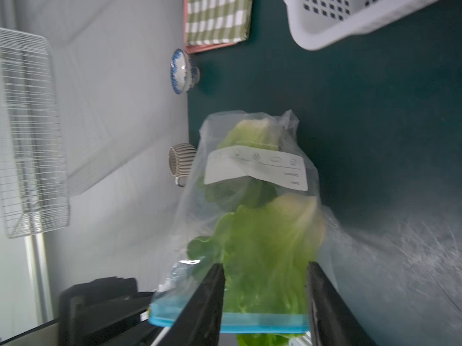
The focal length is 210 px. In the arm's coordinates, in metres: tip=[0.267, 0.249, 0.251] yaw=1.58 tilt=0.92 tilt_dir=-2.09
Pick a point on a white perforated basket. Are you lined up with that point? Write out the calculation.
White perforated basket: pixel (332, 9)
Where the gripper would land if lowered vertically: (409, 197)
Gap right in the image ≈ -0.070 m
Gap up in the image ≈ 0.214 m
Image right, in the arm's axes = (cos(yaw), sin(yaw)) = (cos(1.58), sin(1.58)) = (-0.009, 1.000)
Image up, in the arm's axes = (-sin(yaw), cos(yaw)) = (-1.000, -0.009)
Move = gap right * image right + gap up * image up = -0.070 * (-0.009, 1.000) + 0.214 * (-1.000, -0.009) = (-0.213, -0.072) m
Goal = tip + move = (0.267, 0.249) + (-0.213, -0.072) = (0.054, 0.177) m
Length of the move = sqrt((-0.213)^2 + (-0.072)^2) = 0.225 m
Lined up (within 0.02 m)? 0.225 >= 0.02, so no
